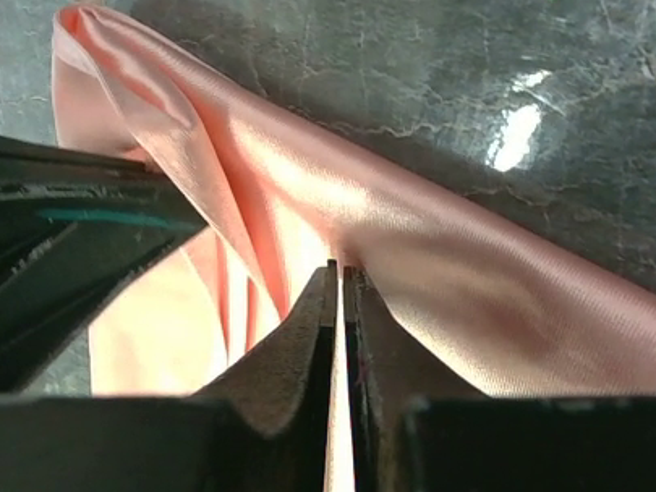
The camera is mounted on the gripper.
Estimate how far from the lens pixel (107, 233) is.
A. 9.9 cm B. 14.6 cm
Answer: B. 14.6 cm
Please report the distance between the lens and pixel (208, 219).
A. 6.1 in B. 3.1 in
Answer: A. 6.1 in
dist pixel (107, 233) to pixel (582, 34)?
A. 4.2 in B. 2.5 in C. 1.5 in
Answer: A. 4.2 in
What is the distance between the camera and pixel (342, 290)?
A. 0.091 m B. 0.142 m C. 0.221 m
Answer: B. 0.142 m
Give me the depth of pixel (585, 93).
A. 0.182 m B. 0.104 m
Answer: B. 0.104 m
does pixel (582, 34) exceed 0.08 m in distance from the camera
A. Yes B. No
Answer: A. Yes
